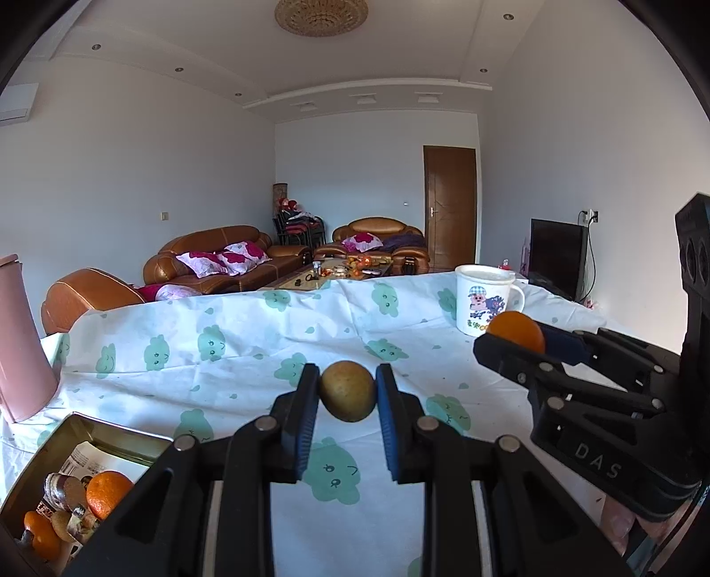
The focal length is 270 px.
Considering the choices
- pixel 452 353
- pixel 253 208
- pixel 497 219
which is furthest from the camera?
pixel 253 208

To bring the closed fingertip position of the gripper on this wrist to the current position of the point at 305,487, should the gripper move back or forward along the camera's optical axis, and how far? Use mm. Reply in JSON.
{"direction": "forward", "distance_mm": 32}

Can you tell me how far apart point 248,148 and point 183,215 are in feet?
5.647

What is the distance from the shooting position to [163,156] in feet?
6.789

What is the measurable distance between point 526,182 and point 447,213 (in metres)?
1.895

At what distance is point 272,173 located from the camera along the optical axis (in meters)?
4.260

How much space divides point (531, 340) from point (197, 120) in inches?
147.08

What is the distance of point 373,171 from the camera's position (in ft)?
13.122

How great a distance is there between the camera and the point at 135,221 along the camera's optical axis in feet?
6.289

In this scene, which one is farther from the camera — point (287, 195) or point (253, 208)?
point (287, 195)

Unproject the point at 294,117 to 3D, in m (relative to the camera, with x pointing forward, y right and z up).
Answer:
(3.857, -0.920, 3.234)

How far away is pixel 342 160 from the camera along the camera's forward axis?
4054 mm

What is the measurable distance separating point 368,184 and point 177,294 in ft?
11.960

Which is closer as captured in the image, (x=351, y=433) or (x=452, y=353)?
(x=351, y=433)

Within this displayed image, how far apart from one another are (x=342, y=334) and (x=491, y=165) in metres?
3.968

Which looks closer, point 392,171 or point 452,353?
point 452,353

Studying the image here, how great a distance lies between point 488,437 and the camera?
191mm

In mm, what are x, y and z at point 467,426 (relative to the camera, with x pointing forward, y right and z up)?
(205, 106, -108)

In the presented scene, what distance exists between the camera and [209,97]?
2434 millimetres

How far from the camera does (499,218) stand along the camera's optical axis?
3061 mm

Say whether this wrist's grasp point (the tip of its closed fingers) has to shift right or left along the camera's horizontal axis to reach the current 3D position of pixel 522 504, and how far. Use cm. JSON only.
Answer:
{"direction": "right", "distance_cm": 4.2}

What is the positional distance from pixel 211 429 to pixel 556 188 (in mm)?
2423

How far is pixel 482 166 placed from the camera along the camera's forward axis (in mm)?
3510

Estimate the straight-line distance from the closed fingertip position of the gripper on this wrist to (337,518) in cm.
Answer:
10.7

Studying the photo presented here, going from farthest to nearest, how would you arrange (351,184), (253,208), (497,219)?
(351,184) → (253,208) → (497,219)

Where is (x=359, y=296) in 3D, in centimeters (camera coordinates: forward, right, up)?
(43.4, 1.9, 1.2)

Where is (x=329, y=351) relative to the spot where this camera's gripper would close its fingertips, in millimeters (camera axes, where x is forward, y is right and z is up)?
(209, -22, -25)
